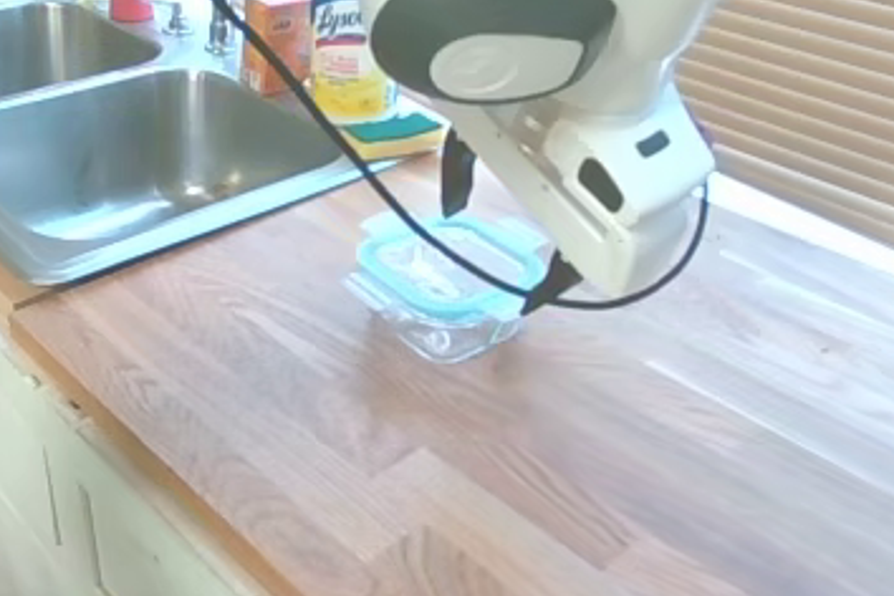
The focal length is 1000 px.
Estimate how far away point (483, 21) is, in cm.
42.9
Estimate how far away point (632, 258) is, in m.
0.549
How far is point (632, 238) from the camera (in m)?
0.541
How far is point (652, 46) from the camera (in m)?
0.471
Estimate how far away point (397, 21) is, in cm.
44.3
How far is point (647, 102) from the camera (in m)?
0.512
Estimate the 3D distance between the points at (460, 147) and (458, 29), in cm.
24.8
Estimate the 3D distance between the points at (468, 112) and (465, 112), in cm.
0.3
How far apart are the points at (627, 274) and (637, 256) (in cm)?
1.9
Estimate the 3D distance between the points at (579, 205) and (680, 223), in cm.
5.9
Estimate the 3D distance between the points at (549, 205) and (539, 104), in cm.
9.4
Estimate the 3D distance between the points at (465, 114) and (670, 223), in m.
0.154
